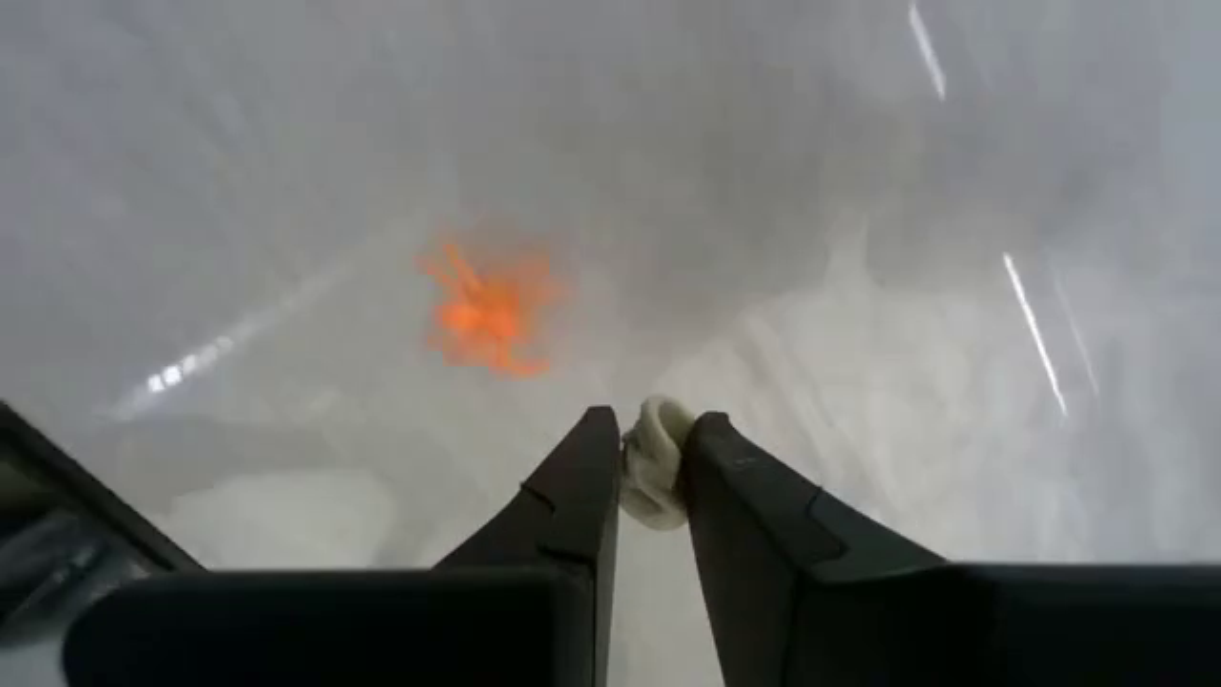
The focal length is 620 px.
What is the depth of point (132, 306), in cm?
15.1
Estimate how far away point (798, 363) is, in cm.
13.0
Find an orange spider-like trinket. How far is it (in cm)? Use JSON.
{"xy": [487, 310], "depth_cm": 13.5}
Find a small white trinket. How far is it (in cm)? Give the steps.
Pixel: (659, 464)
Edges: (650, 527), (662, 396)
Apparent size = √((662 − 650)² + (527 − 396)²) = 132 px
Actual size ≈ 2.4 cm
Depth = focal length × actual size / apparent size = 620 × 2.4 / 132 = 11.3 cm
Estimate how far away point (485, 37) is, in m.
0.108
